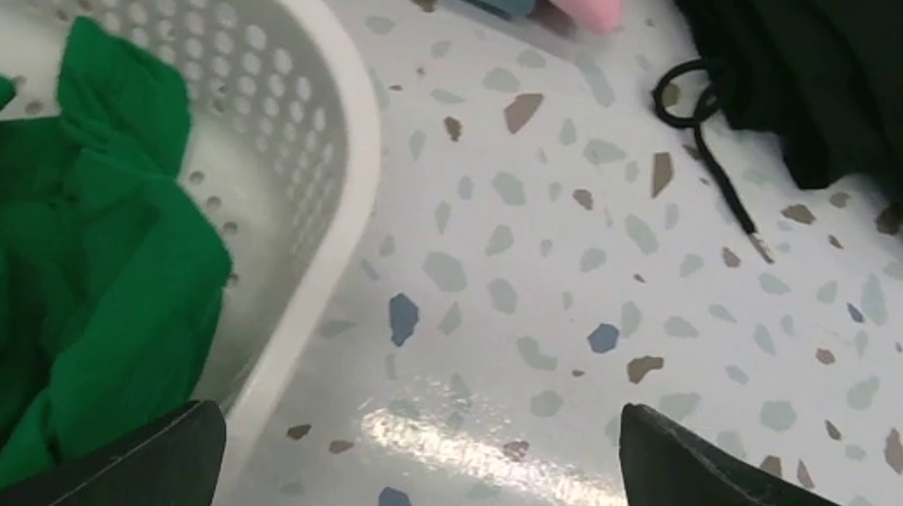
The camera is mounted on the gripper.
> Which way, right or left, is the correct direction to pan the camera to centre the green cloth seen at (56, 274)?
Left.
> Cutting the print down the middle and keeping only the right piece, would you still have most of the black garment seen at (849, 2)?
Yes.
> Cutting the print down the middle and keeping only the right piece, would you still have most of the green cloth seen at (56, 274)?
No.
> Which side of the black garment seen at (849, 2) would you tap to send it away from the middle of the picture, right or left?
Left.
